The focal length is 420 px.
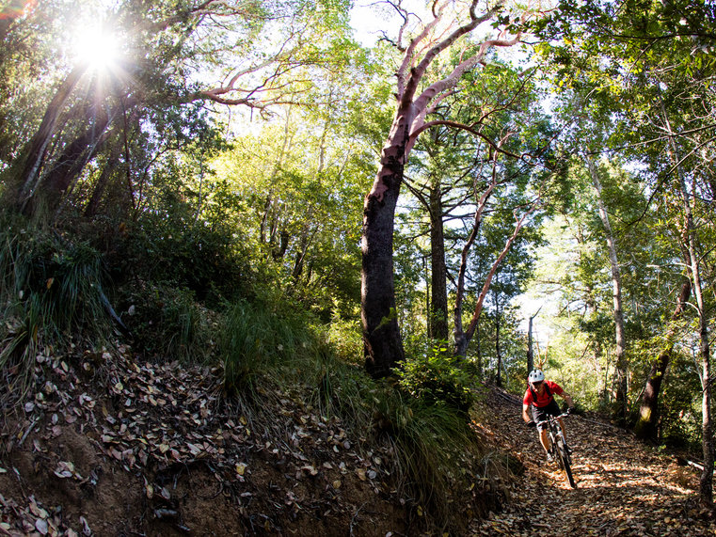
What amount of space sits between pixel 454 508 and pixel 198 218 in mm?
6192

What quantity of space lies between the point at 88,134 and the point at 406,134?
4.93m

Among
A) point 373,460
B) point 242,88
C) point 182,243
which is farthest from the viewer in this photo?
point 242,88

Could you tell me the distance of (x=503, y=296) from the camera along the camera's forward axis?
20337mm

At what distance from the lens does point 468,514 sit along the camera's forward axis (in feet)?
14.5

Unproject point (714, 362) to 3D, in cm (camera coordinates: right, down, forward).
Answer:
(1020, 269, 1205)

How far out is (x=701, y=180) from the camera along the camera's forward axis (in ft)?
18.0

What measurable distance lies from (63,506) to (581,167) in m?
16.1

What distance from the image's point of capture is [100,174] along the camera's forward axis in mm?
6176

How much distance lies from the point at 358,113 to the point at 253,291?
7.38 meters

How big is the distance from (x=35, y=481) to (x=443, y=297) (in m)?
9.75

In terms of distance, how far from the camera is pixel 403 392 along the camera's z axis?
17.8ft

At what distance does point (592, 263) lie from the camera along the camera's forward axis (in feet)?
59.7

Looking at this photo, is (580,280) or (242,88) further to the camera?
(580,280)

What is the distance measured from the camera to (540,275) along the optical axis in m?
20.3

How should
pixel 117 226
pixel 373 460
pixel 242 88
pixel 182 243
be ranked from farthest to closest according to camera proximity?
pixel 242 88, pixel 182 243, pixel 117 226, pixel 373 460

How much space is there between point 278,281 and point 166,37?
14.5 feet

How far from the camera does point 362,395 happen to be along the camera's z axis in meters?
4.96

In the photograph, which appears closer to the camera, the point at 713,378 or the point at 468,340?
the point at 713,378

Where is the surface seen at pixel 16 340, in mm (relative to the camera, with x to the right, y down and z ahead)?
(-2643, 560, 3274)

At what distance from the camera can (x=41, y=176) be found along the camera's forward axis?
5153 millimetres

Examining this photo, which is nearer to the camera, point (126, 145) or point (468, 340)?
point (126, 145)

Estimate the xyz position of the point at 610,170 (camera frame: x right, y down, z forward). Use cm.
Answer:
(1050, -408, 1754)
